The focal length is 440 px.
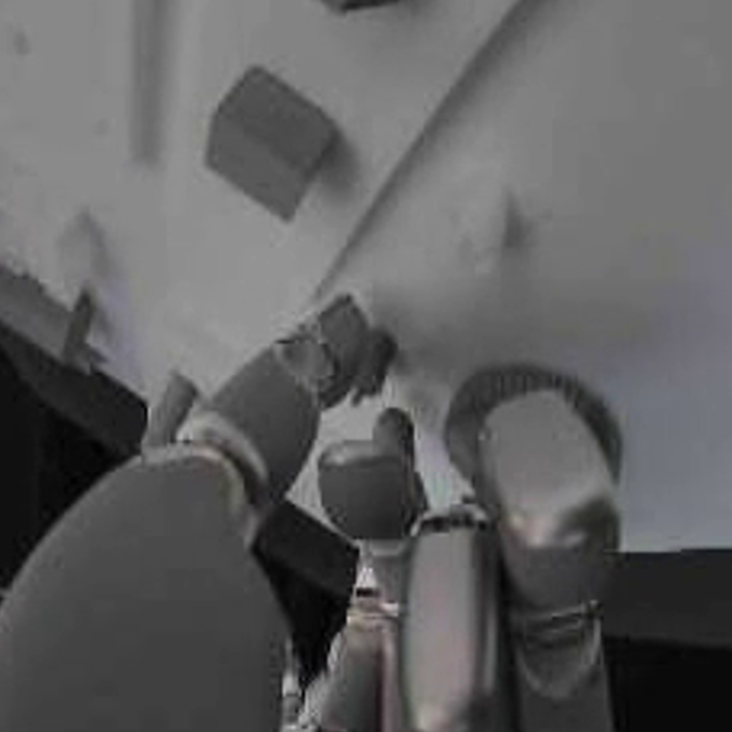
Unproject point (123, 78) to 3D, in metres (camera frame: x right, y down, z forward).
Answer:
(-0.059, -0.064, 0.096)

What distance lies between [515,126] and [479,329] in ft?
0.174

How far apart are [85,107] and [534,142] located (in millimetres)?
119

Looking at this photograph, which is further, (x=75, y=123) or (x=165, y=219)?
(x=165, y=219)

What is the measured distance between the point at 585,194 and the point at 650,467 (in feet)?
0.278

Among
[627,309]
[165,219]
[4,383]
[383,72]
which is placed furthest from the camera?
[4,383]

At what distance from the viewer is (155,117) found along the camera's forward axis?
0.112m

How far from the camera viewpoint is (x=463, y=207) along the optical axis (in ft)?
0.315

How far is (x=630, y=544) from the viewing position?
16.5 cm

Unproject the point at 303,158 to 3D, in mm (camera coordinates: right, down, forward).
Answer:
(-11, -33, 83)

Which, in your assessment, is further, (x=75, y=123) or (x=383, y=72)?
(x=75, y=123)

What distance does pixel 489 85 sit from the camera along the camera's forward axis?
3.15 inches

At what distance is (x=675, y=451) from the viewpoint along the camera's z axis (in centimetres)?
11.9

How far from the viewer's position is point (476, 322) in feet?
0.414

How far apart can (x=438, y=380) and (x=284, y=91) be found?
92mm

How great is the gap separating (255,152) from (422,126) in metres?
0.032

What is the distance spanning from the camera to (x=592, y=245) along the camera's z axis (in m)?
0.093

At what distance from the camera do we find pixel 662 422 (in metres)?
0.115

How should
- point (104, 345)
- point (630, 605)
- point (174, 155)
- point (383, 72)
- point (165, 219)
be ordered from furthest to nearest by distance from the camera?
point (104, 345)
point (630, 605)
point (165, 219)
point (174, 155)
point (383, 72)

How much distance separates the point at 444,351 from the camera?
140 mm

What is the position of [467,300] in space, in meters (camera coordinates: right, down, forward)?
(0.028, -0.015, 0.122)

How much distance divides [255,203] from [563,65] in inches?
3.12

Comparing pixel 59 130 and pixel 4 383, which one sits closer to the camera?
pixel 59 130
